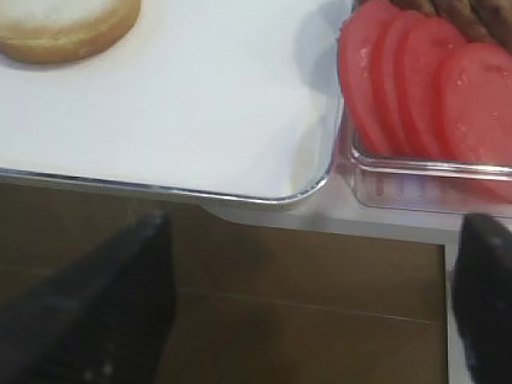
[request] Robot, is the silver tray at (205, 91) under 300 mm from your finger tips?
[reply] yes
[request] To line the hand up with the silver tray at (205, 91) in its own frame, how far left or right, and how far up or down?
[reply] left by 62 mm, down by 36 mm
